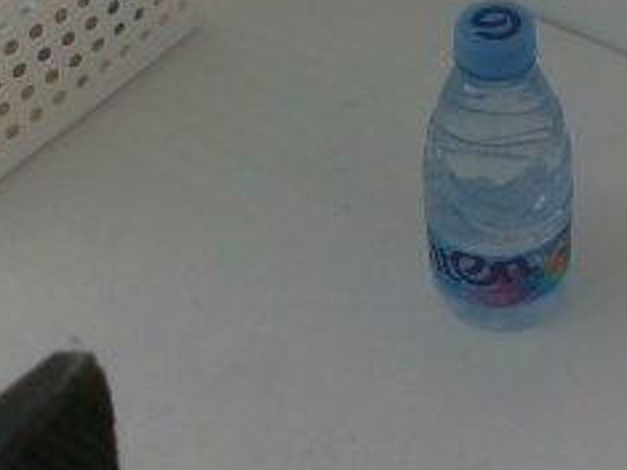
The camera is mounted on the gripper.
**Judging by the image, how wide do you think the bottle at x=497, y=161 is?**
approximately 2.3 in

